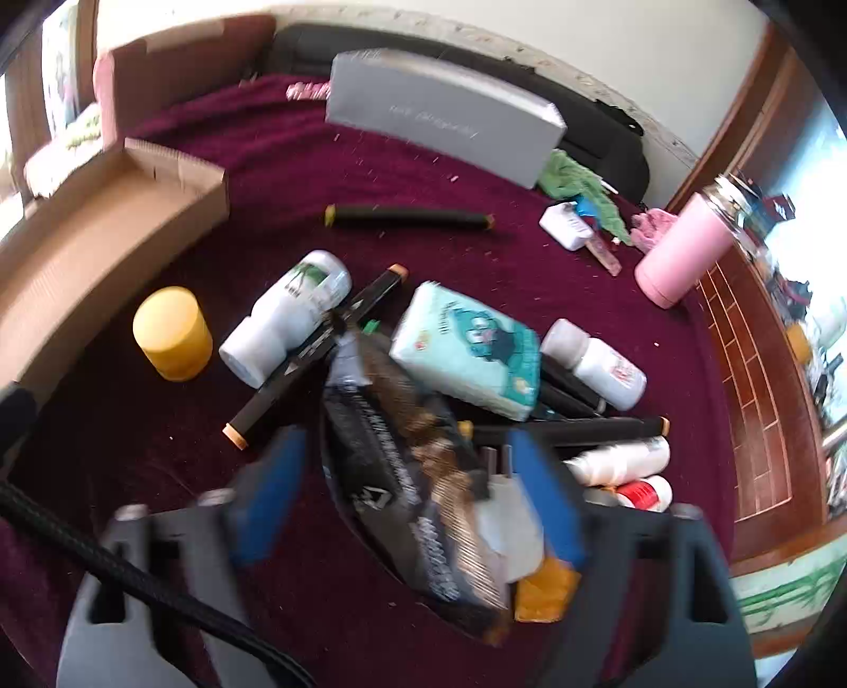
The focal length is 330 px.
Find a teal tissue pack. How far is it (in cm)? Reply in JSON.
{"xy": [466, 350], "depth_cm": 16.1}
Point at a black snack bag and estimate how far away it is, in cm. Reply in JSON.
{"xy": [413, 479], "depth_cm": 10.7}
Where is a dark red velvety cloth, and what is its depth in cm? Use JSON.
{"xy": [160, 462], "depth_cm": 12.1}
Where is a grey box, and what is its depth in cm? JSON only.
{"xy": [469, 115], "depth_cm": 29.4}
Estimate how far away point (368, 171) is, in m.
0.288
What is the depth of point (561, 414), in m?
0.180
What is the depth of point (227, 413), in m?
0.145
